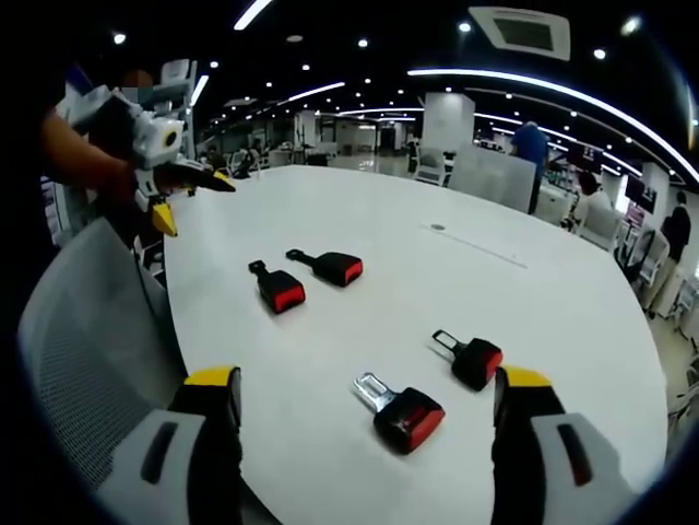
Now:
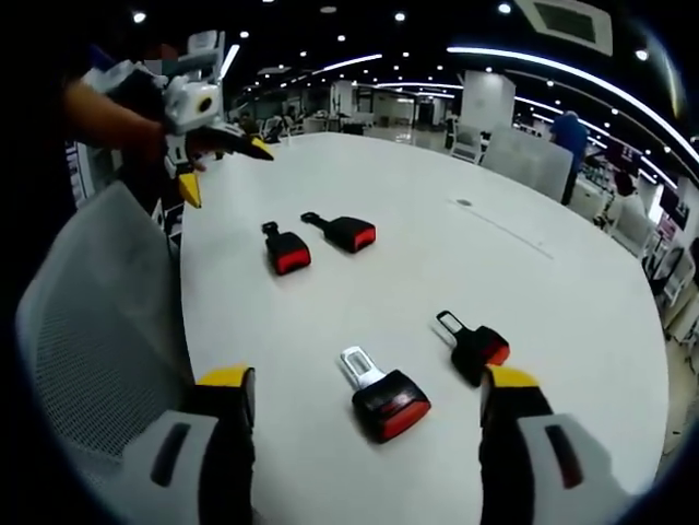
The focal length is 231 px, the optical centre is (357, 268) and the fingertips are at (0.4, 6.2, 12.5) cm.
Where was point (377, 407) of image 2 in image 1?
[401, 422]
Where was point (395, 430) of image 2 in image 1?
[418, 440]
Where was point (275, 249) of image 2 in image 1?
[269, 289]
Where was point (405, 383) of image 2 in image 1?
[420, 397]
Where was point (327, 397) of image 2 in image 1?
[348, 422]
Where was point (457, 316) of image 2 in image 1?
[450, 333]
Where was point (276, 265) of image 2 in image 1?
[273, 304]
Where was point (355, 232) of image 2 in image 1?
[344, 266]
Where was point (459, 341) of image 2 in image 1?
[456, 355]
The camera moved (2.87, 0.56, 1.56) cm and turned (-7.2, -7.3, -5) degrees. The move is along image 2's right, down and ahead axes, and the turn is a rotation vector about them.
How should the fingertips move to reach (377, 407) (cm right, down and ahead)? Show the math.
Match in image 1: (401, 422)
Lens distortion: too large to triangulate
Estimated depth ≈ 14.2 cm
Right of the camera ≈ 1.4 cm
Down from the camera ≈ 9.9 cm
Offset = (right, down, depth) - fingertips = (1.4, 9.9, 14.2) - (0.4, 6.2, 12.5) = (1.0, 3.7, 1.7) cm
Is that point where the fingertips would close? no
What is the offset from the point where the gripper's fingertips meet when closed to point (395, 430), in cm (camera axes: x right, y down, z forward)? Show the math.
Match in image 1: (418, 440)
Lens distortion: too large to triangulate
Estimated depth ≈ 13.3 cm
Right of the camera ≈ 2.8 cm
Down from the camera ≈ 11.5 cm
Offset = (right, down, depth) - fingertips = (2.8, 11.5, 13.3) - (0.4, 6.2, 12.5) = (2.4, 5.3, 0.8) cm
Is that point where the fingertips would close? no
